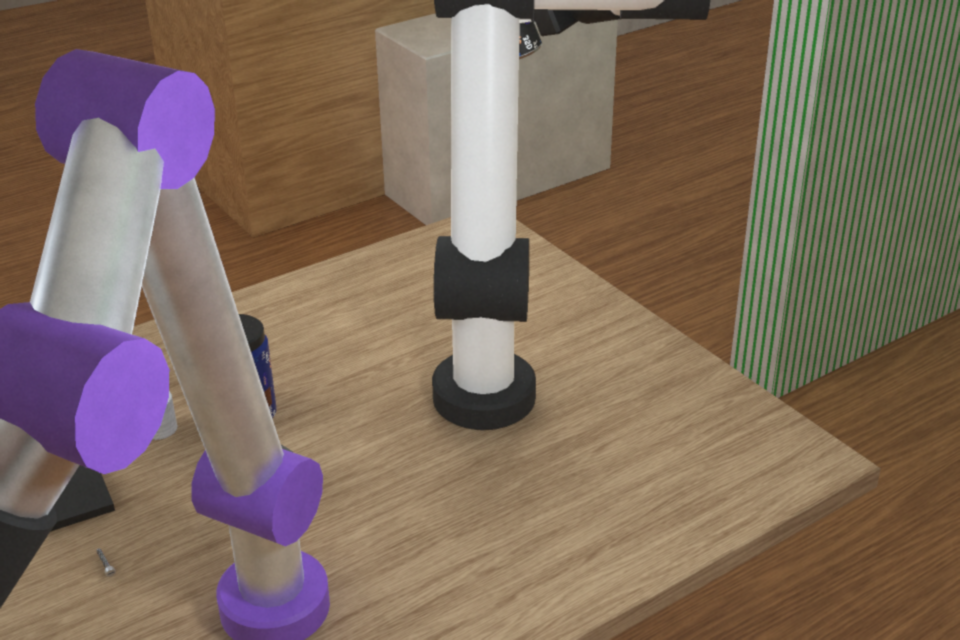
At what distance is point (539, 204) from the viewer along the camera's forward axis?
125.29 inches

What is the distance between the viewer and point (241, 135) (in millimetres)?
2908

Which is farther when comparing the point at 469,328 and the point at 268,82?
the point at 268,82

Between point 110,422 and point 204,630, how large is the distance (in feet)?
1.746

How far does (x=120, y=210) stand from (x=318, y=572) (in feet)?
1.714

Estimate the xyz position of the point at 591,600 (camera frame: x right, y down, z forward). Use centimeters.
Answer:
(10.5, 26.4, 120.1)

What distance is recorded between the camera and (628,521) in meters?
1.290

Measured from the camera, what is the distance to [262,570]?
1.125 meters

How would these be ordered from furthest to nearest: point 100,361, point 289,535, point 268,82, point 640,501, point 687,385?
point 268,82 > point 687,385 > point 640,501 > point 289,535 > point 100,361

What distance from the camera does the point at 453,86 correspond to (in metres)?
1.295

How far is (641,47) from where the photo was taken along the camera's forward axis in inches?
158.31

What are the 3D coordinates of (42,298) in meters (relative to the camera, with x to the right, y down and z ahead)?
(-0.249, -0.012, 0.726)

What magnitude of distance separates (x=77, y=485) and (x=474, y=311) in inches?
17.80

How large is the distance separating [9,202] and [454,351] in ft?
7.150

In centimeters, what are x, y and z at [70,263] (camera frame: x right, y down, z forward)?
(-23.6, -3.3, 73.5)

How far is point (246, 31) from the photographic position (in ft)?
9.169

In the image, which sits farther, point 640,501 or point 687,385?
point 687,385

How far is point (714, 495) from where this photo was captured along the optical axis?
1.321 metres

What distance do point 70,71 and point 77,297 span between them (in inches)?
7.07

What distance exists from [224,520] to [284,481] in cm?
7.4

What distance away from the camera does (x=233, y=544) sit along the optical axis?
1128mm

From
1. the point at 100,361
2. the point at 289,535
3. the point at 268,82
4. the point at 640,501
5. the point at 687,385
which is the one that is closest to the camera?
the point at 100,361
